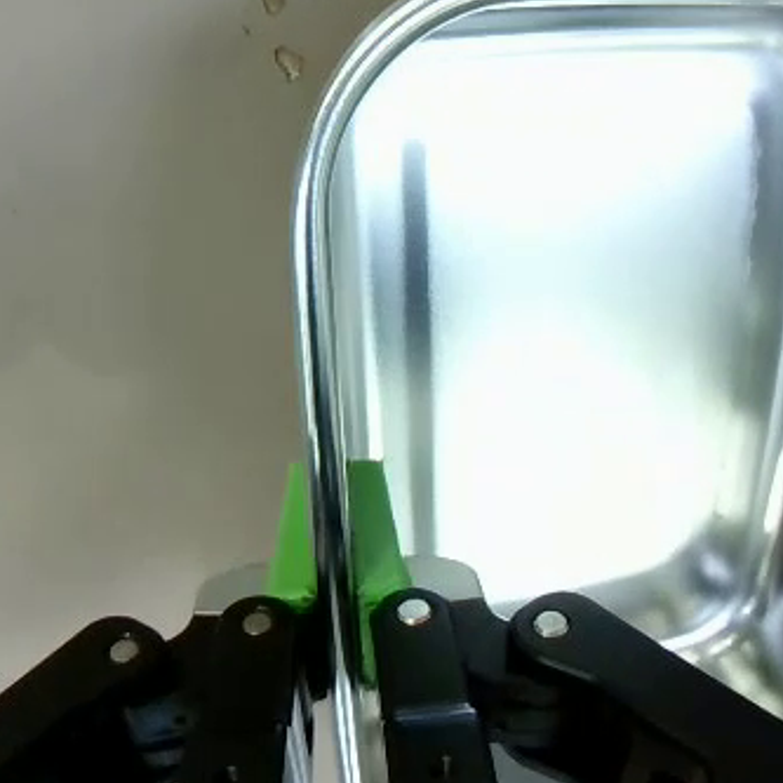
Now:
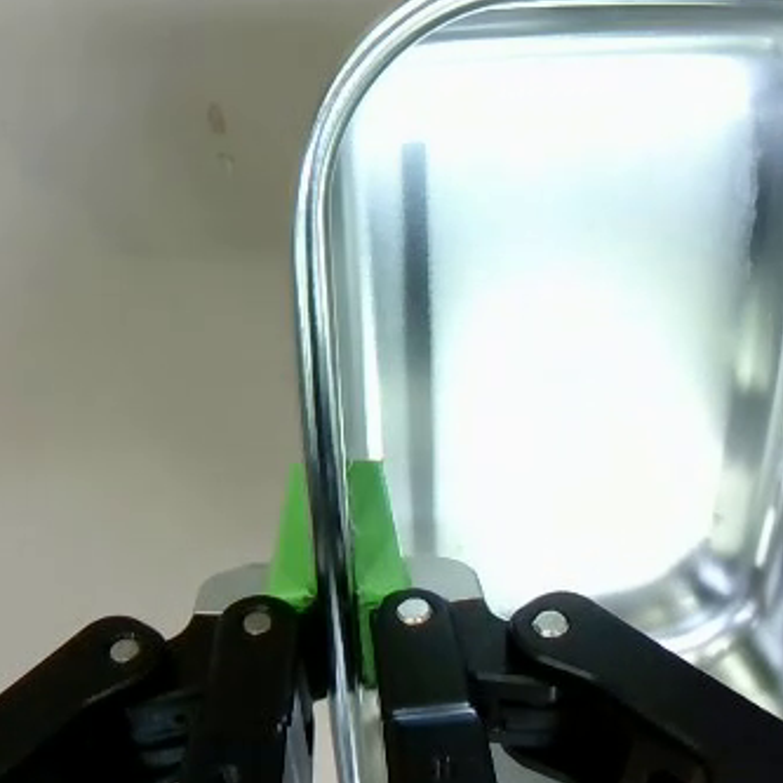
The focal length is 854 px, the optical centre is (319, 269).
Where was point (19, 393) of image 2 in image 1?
out of view
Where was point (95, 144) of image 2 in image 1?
[33, 47]
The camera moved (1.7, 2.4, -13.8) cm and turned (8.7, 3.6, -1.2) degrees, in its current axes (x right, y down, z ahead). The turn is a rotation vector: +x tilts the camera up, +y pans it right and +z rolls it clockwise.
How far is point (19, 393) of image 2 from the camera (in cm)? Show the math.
In image 1: out of view, so can't triangulate
Estimated depth ≈ 29.1 cm
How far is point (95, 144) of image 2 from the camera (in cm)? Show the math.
In image 1: (33, 47)
Lens distortion: too large to triangulate
Estimated depth ≈ 28.0 cm
